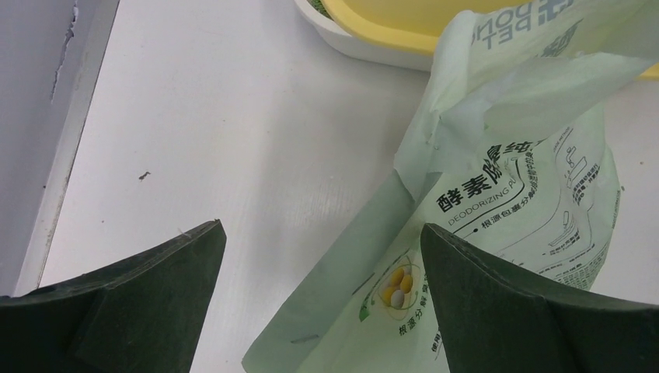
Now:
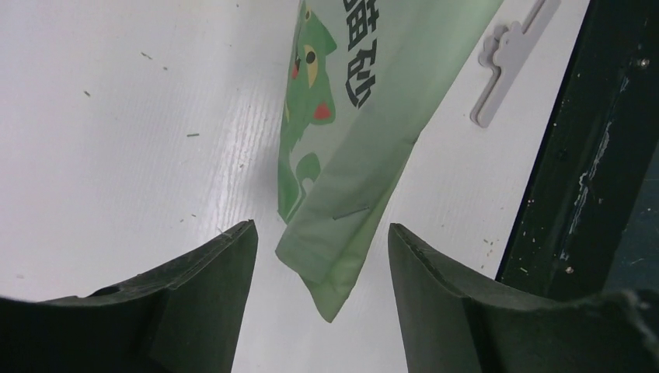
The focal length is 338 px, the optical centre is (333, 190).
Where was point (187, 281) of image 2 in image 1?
on the gripper
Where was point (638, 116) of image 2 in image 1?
out of view
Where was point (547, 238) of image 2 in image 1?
out of view
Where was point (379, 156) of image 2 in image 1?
moved
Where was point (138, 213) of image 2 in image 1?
out of view
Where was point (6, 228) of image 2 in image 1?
out of view
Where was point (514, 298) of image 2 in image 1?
on the gripper
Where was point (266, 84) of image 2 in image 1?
hidden
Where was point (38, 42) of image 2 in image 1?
[282, 243]
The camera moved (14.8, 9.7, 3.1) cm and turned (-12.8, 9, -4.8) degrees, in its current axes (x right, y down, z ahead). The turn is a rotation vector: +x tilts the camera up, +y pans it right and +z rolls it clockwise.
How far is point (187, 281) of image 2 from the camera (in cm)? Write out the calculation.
In image 1: it moves with the camera, so can't triangulate
Estimated depth ≈ 8.1 cm
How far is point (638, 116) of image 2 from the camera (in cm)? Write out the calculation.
In image 1: out of view, so can't triangulate
Estimated depth ≈ 37.3 cm
